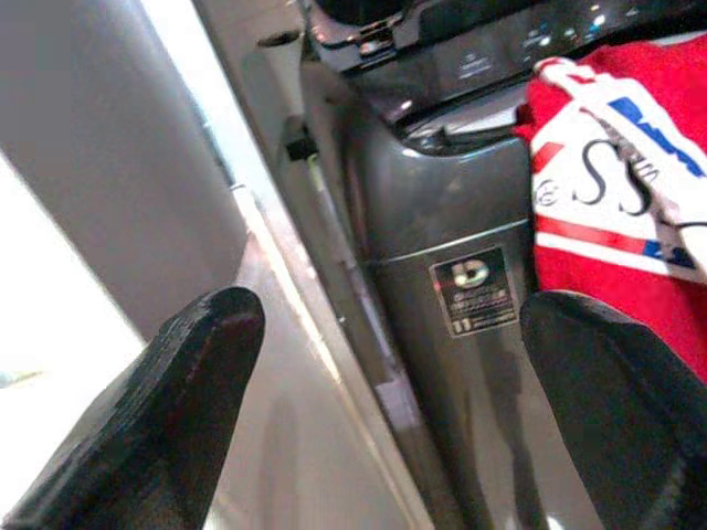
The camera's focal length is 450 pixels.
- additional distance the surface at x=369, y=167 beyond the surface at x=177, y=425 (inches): 10
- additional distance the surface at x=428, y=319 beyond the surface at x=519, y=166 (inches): 3
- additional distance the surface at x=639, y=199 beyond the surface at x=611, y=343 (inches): 8
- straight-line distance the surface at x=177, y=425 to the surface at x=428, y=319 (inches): 12
